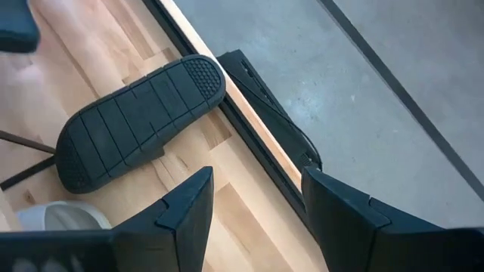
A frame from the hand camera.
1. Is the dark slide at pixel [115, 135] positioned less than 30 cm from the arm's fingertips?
yes
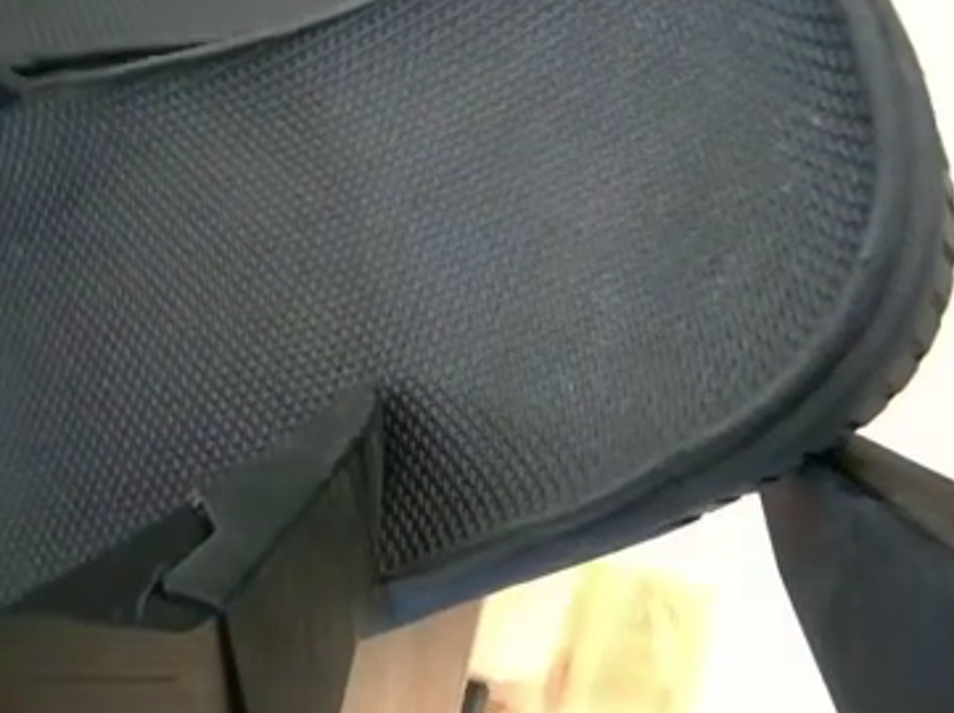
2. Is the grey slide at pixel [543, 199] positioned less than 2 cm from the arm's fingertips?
no
